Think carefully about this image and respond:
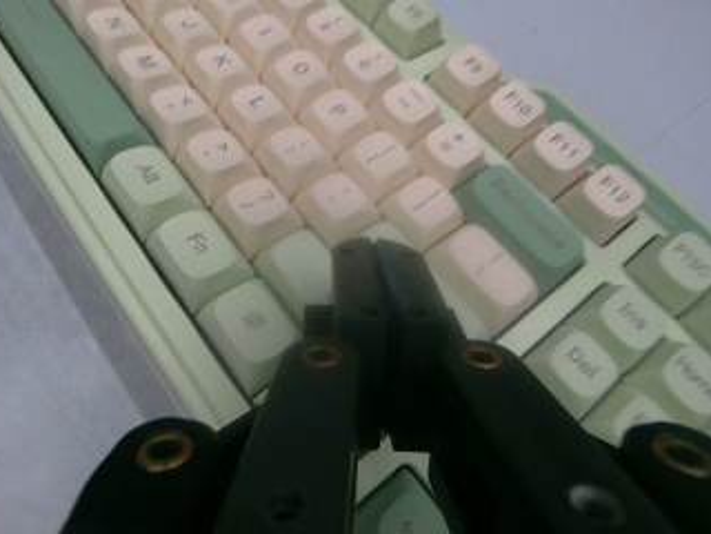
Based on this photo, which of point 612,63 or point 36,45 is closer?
point 36,45

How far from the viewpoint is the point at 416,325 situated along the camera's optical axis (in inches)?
3.01

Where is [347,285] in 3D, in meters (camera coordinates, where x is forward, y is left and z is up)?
(0.085, 0.001, -0.003)

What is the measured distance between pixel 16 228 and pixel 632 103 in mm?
255

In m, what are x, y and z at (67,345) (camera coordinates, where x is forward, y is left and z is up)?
(0.120, 0.074, -0.020)

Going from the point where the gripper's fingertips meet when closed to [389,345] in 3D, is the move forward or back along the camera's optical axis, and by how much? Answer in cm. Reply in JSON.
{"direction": "back", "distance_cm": 3.4}

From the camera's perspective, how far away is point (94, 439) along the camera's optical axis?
4.41 inches

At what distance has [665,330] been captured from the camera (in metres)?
0.122

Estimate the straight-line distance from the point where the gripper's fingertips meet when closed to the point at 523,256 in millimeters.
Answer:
44

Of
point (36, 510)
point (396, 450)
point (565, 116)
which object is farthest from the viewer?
point (565, 116)

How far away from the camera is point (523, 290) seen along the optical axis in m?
0.122

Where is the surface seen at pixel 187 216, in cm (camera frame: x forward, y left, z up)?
(11.4, 4.0, 1.2)

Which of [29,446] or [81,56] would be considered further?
[81,56]

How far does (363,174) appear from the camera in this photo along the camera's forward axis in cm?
13.3

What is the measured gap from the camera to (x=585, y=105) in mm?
222

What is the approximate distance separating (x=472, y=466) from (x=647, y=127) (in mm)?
218

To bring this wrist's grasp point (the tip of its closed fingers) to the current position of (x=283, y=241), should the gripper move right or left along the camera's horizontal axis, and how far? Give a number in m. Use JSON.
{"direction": "left", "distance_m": 0.021}

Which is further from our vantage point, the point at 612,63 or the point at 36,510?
the point at 612,63

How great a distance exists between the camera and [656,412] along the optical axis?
4.46 inches

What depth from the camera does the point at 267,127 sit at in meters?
0.133

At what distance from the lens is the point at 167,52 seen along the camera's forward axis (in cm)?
14.4

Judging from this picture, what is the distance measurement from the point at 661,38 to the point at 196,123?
0.861ft

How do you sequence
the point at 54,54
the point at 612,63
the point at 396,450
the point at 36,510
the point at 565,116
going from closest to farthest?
the point at 396,450 → the point at 36,510 → the point at 54,54 → the point at 565,116 → the point at 612,63

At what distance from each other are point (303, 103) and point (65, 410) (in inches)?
4.07

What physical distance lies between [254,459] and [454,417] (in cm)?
2.9

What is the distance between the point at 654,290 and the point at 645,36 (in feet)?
0.652

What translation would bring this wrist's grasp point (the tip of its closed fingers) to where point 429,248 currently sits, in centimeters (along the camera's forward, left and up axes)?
(1.6, -1.6, 1.1)
